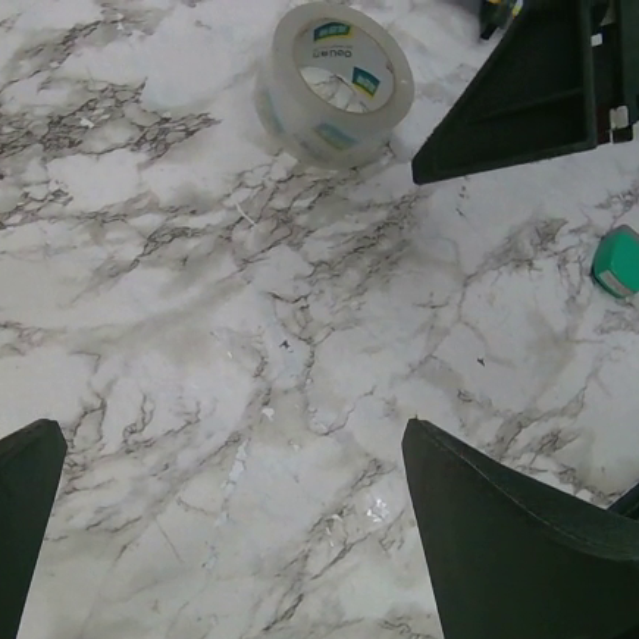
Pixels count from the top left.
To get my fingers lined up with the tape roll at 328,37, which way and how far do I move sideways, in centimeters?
5.9 cm to the right

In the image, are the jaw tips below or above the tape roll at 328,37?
below

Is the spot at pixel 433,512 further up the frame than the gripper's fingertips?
no

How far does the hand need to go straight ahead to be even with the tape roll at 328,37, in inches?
14.7 in

